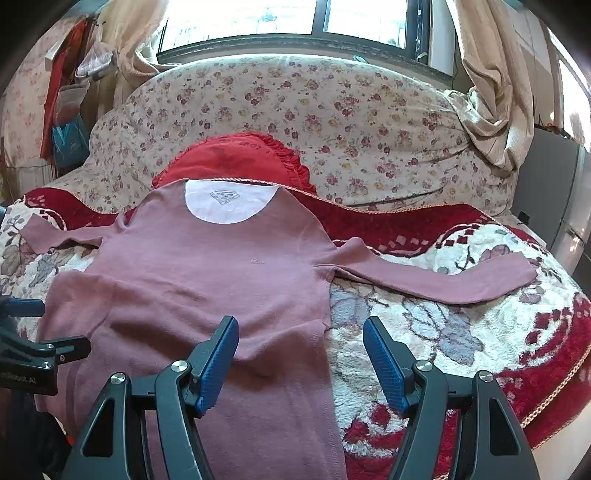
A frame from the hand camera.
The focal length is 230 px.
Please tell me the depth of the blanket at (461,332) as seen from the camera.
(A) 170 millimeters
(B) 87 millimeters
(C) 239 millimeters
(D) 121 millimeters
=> C
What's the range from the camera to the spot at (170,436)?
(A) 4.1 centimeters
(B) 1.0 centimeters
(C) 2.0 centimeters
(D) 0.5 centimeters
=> A
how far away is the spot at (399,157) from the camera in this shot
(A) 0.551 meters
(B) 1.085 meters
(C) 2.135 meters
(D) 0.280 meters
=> A
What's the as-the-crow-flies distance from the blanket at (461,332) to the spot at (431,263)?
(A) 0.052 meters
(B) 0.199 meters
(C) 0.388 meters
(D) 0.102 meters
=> B
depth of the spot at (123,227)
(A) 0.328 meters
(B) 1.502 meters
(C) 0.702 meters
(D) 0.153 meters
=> A
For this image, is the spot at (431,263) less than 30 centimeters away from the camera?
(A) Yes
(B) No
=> B
